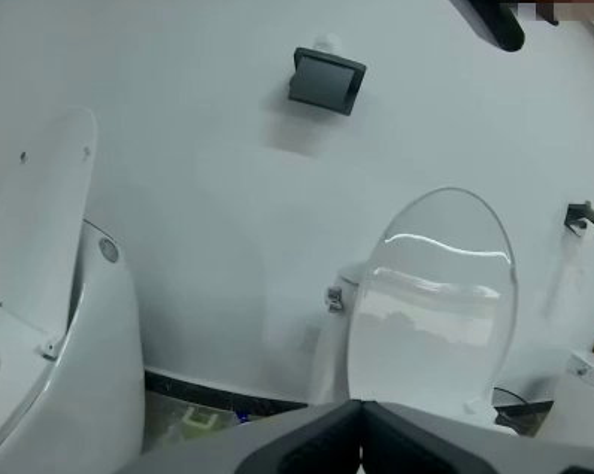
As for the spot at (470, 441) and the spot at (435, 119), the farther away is the spot at (435, 119).
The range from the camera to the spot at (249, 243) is 25.4 in.
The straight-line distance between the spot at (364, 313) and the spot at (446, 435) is 11.4 in.
